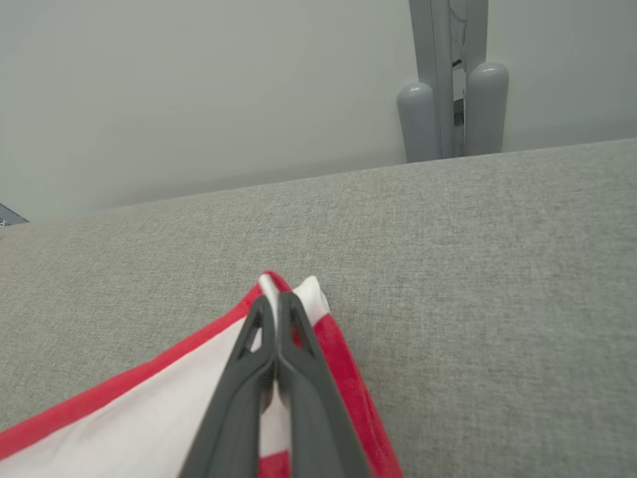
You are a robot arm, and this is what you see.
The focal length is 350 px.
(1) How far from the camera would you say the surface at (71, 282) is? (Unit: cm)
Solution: About 21.4 centimetres
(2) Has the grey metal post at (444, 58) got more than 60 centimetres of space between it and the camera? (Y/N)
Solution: N
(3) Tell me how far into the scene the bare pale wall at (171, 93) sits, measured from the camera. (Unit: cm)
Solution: About 46.8 centimetres
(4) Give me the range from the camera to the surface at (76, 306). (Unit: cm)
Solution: About 19.5 centimetres
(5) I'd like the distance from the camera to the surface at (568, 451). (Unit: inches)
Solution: About 3.6 inches
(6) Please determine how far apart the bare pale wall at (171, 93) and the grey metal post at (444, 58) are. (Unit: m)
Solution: About 0.330 metres
